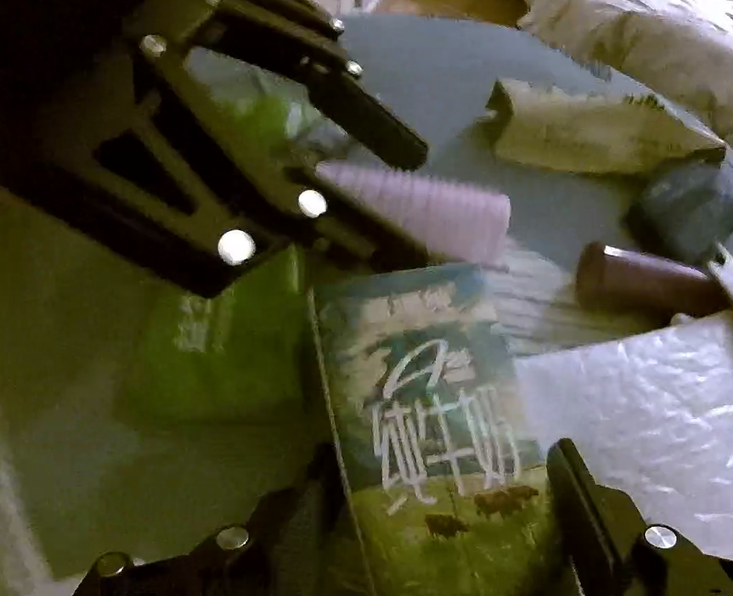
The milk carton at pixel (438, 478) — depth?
It's about 9.1 cm away.
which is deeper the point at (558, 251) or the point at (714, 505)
It's the point at (558, 251).
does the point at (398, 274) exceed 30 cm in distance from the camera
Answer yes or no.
no
